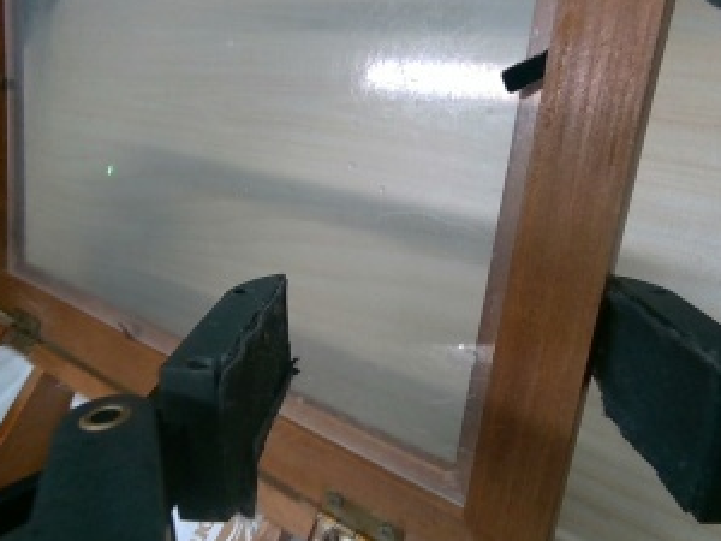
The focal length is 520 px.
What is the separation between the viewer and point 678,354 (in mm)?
70

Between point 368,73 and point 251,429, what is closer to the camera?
point 251,429

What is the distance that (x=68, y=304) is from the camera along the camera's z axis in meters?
0.223

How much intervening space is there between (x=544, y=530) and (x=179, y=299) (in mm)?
214

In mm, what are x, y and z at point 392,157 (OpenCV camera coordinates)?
(15, -52, 238)

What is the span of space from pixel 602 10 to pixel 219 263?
0.694 ft

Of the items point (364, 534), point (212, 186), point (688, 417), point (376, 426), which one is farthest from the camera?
point (212, 186)

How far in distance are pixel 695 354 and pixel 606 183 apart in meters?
0.029

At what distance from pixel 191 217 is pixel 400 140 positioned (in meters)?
0.120

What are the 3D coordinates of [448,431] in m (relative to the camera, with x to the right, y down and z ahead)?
(0.030, 0.055, 0.176)

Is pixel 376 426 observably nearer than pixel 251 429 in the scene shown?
No

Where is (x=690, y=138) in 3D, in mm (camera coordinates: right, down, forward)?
(120, -48, 180)

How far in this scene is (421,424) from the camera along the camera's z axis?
181mm

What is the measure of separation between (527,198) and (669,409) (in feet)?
0.130

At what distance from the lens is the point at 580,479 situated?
15.4cm

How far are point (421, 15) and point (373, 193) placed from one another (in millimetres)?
107

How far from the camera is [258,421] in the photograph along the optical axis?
0.085 m

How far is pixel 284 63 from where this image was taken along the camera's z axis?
304 millimetres

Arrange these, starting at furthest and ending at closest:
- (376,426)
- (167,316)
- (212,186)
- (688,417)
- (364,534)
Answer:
1. (212,186)
2. (167,316)
3. (376,426)
4. (364,534)
5. (688,417)

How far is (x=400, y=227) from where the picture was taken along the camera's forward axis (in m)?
0.221

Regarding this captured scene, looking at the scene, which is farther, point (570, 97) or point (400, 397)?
point (400, 397)

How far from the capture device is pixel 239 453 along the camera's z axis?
77 mm

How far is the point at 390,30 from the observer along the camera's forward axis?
0.276 m
